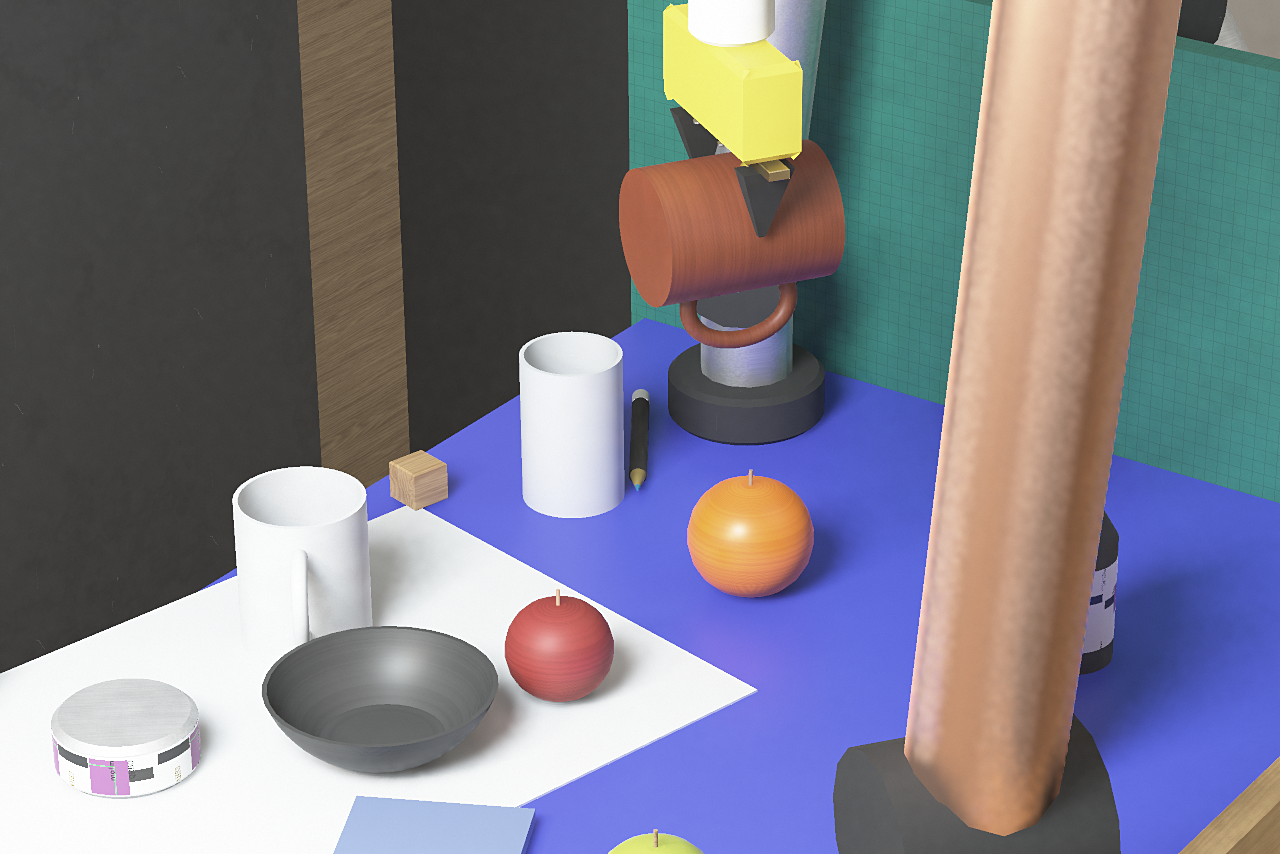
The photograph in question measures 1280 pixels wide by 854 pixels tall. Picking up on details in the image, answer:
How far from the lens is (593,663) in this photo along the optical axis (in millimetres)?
2252

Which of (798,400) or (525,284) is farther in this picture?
(525,284)

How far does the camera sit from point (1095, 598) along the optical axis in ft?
7.491

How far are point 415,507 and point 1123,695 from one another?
1.632 ft

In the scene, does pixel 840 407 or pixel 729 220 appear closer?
pixel 729 220

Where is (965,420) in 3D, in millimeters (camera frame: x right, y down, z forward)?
(147, -3, 1720)

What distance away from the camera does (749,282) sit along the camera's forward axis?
211.0 centimetres

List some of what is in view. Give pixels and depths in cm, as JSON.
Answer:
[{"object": "block", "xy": [418, 480], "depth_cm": 248.8}, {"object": "bowl", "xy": [380, 696], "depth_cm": 227.2}]

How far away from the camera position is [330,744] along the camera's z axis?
2165 millimetres

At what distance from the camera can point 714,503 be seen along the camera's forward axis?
7.761ft

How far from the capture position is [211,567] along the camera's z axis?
9.735 ft

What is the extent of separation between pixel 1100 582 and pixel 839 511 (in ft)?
0.859

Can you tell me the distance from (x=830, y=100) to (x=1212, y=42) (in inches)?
10.47

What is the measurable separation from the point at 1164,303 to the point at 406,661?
0.573m

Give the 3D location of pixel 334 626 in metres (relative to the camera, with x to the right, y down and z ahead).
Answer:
(-0.185, 0.121, 2.309)

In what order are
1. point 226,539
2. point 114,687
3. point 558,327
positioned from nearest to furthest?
point 114,687 < point 226,539 < point 558,327

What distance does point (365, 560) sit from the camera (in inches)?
91.21

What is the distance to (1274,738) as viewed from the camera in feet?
7.341
